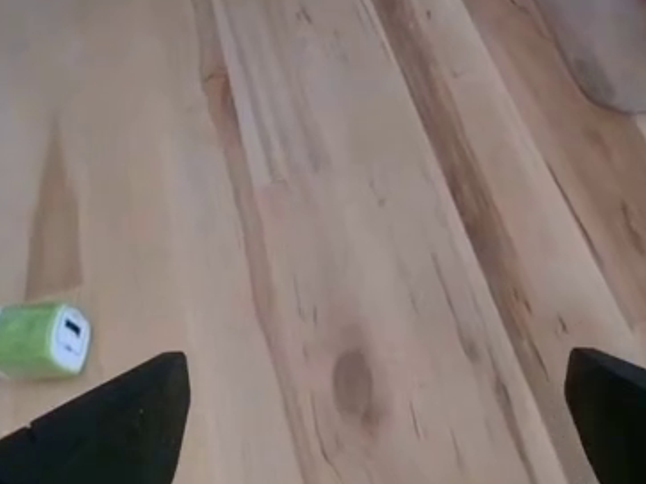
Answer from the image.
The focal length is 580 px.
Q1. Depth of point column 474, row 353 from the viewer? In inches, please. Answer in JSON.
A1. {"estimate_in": 8.9}

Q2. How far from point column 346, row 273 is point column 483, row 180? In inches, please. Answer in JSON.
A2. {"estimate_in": 2.9}

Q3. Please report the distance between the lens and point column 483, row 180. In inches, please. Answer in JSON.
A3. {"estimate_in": 10.2}

